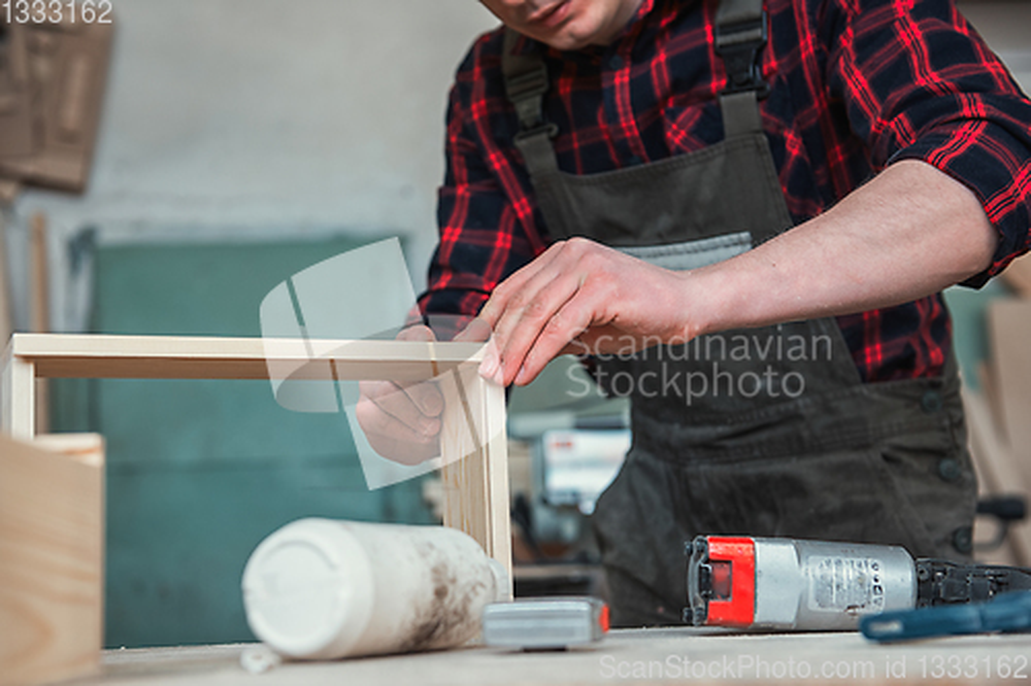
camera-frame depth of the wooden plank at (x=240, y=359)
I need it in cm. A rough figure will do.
107 cm.
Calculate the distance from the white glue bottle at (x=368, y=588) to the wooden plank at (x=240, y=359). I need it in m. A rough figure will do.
0.31 m.
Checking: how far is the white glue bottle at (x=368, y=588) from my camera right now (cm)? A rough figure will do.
83 cm.
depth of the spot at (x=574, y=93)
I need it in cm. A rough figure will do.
152 cm.
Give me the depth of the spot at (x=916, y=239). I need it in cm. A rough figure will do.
110 cm.
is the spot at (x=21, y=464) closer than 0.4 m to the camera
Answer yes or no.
No.
